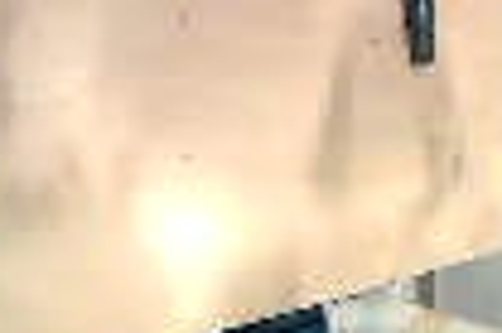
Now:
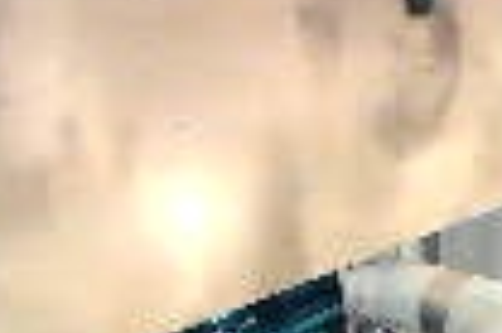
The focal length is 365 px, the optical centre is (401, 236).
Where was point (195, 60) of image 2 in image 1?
[207, 91]
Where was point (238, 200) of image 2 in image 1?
[235, 226]
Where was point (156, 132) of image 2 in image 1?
[164, 154]
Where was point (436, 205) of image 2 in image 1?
[424, 247]
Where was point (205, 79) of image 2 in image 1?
[214, 110]
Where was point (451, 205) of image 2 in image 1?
[438, 248]
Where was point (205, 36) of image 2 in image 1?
[218, 69]
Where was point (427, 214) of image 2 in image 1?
[414, 256]
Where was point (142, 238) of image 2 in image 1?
[140, 252]
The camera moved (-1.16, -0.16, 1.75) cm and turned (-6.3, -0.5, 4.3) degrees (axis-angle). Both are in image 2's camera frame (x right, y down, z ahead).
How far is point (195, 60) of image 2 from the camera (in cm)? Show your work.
Match in image 1: (207, 91)
Lens distortion: too large to triangulate
Depth by eye ≈ 28.2 cm
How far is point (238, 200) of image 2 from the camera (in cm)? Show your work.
Match in image 1: (235, 226)
Lens distortion: too large to triangulate
Depth by eye ≈ 33.6 cm
